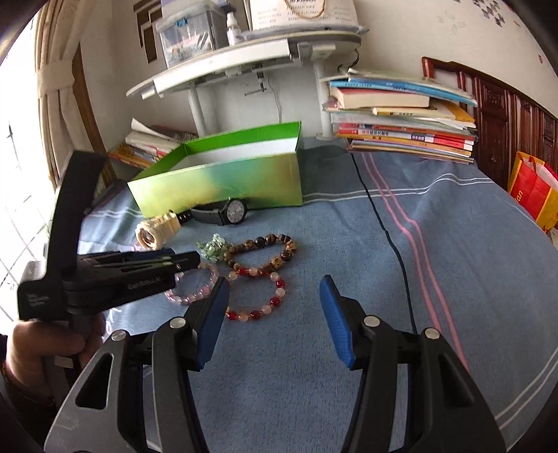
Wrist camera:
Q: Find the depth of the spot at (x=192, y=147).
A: Approximately 44.1 cm
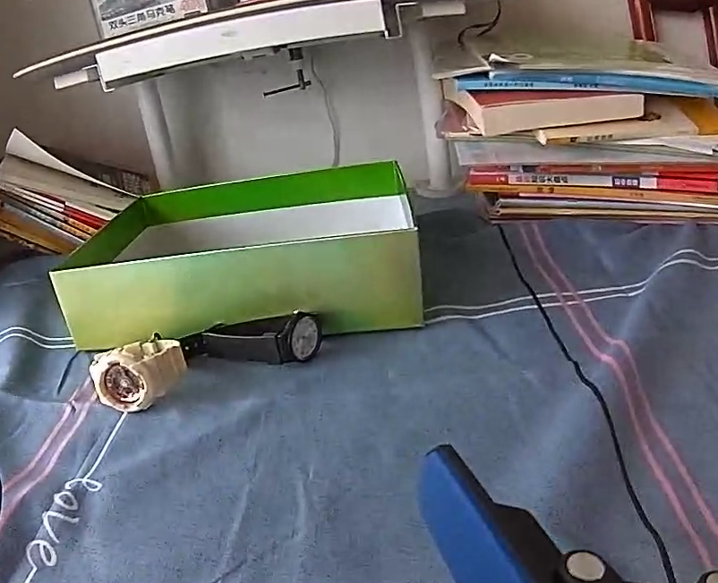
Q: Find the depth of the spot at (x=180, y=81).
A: Approximately 67.2 cm
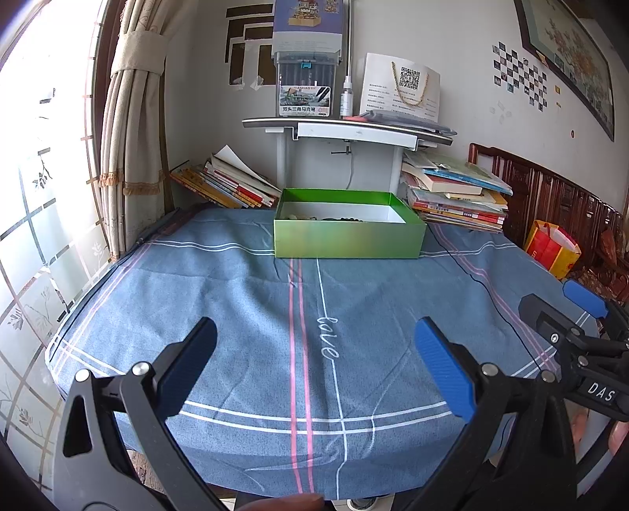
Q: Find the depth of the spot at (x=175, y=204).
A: Approximately 58.6 cm
